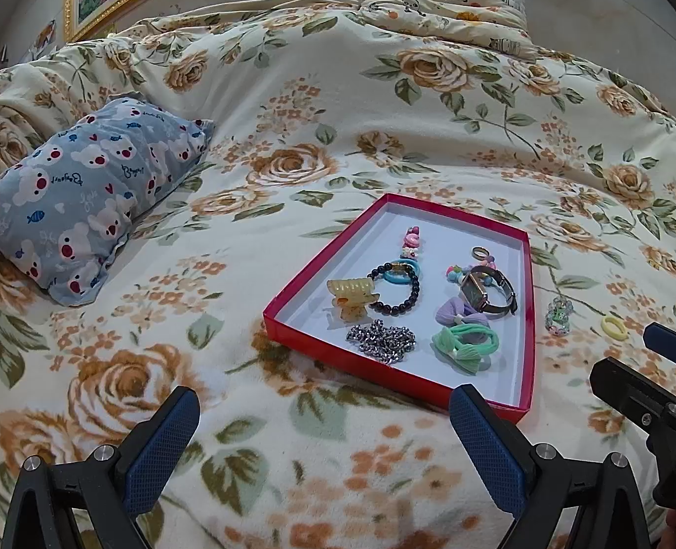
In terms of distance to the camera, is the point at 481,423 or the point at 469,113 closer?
the point at 481,423

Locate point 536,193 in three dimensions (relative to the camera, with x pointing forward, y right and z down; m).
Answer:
(0.516, 0.407, -0.175)

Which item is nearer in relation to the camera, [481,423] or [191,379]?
[481,423]

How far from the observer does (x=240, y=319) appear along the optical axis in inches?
11.70

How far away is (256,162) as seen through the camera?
0.616 metres

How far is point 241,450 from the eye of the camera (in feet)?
0.595

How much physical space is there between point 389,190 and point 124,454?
54.0 cm

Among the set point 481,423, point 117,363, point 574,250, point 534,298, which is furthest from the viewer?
point 574,250

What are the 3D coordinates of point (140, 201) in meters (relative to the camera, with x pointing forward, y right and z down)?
(0.499, -0.386, -0.153)

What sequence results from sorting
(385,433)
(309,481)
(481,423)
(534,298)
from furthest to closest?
(534,298) > (385,433) > (309,481) > (481,423)

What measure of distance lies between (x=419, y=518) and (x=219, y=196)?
24.01 inches

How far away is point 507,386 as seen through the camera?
0.202m

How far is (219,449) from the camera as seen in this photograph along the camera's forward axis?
18.7cm

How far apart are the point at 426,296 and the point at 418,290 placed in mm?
11

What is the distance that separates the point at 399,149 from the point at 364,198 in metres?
0.187

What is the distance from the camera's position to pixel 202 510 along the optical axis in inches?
5.57

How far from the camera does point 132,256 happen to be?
430 millimetres

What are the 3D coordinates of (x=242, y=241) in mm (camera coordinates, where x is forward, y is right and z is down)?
(421, -137, -49)

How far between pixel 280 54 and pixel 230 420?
0.719 m

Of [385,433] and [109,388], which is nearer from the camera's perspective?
[385,433]

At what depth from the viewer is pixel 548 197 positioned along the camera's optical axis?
508mm

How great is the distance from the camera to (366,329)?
9.86 inches

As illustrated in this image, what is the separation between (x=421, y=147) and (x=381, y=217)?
29.0 cm
